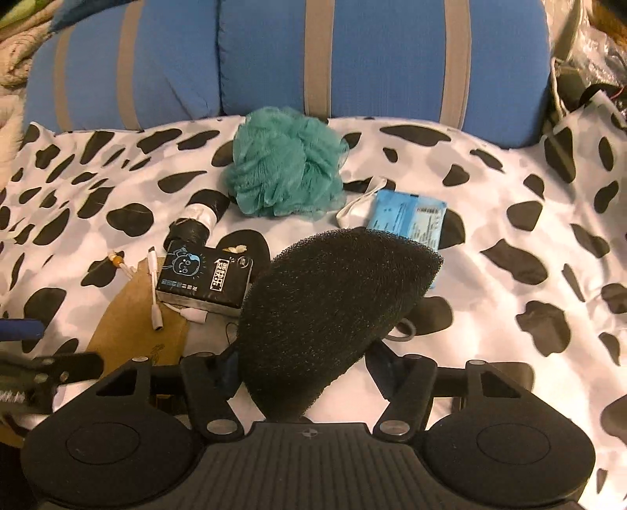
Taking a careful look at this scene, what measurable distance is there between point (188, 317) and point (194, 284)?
0.103 ft

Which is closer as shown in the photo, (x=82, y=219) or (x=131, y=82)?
(x=82, y=219)

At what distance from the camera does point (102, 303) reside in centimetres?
24.2

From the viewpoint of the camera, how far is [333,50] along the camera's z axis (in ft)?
1.18

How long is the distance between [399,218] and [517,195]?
0.19 meters

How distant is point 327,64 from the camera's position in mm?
377

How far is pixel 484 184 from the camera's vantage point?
30.1cm

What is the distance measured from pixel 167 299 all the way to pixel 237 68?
423mm

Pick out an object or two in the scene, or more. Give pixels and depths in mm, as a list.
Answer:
- cow-print blanket (510, 220): 284 mm
- black sponge (333, 310): 122 mm

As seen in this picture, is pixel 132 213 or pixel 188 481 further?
pixel 132 213

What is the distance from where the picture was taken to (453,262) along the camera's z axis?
24.3 cm

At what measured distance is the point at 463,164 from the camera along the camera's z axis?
0.32m

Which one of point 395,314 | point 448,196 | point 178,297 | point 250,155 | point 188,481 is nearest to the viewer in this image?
point 188,481

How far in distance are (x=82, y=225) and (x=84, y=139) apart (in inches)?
13.78

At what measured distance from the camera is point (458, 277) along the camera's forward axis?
23.1 cm

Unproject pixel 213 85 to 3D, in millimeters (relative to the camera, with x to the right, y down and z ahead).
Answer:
(-176, -348, 444)

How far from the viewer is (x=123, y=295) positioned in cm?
23.6

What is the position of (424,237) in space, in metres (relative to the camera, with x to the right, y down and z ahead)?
(0.108, -0.033, 0.257)
